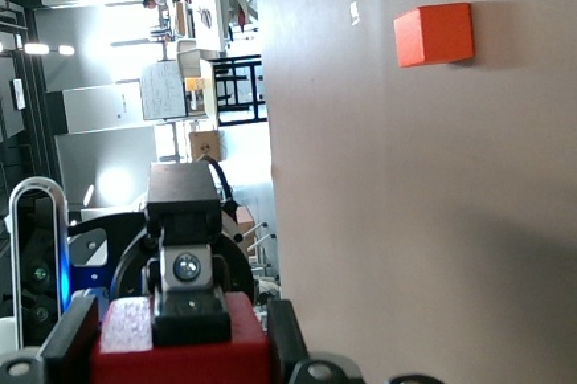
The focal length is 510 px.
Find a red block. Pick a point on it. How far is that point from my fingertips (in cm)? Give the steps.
Where the fingertips would meet: pixel (186, 326), depth ≈ 16.4 cm
Red block: pixel (433, 32), depth ≈ 45.5 cm
Forward = object depth − fingertip depth = 45.5 − 16.4 = 29.1 cm
Right of the fingertips ≈ 20.1 cm
Down from the fingertips ≈ -15.6 cm
Total distance = √(forward² + right² + down²) = √(29.1² + 20.1² + (-15.6)²) = 38.7 cm
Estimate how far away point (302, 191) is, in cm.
113.5
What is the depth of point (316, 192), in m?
1.025
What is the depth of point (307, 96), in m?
1.011
